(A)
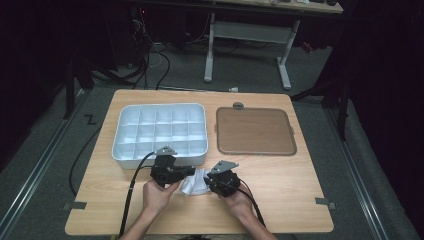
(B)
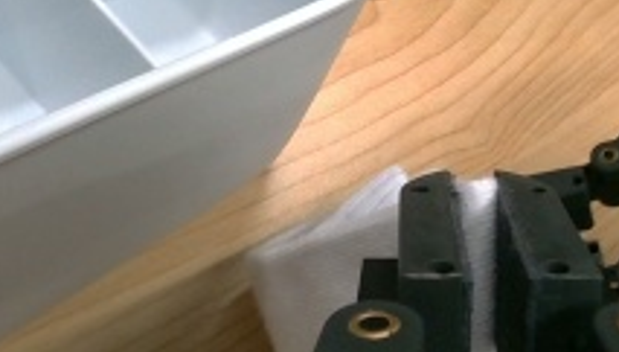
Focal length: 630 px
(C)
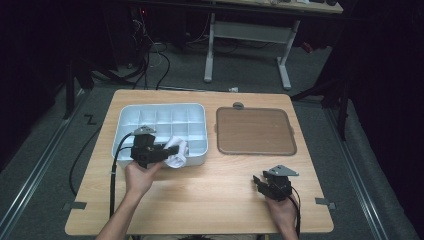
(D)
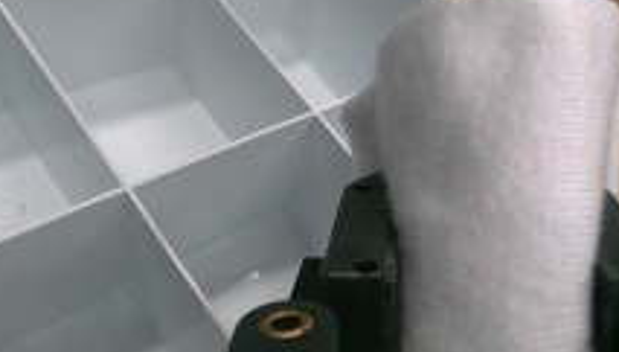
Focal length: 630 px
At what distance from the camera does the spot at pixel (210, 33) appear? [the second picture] 29.3 centimetres
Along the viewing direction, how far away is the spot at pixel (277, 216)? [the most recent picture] 26.2 centimetres
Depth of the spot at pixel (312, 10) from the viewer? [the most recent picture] 31.3 centimetres
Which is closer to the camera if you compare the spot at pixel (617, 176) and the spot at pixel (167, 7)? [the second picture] the spot at pixel (617, 176)
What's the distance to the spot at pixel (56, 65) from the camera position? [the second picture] 22.7 centimetres
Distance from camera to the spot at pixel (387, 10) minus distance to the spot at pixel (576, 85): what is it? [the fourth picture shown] 20.2 centimetres
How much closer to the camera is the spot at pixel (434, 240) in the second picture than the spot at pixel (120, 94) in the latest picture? 20.4 centimetres
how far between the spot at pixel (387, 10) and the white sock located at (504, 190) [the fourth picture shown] 21.7 centimetres
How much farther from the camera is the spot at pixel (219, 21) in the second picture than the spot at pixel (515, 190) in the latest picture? 21.2 centimetres
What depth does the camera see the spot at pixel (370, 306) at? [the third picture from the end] 7.4 centimetres
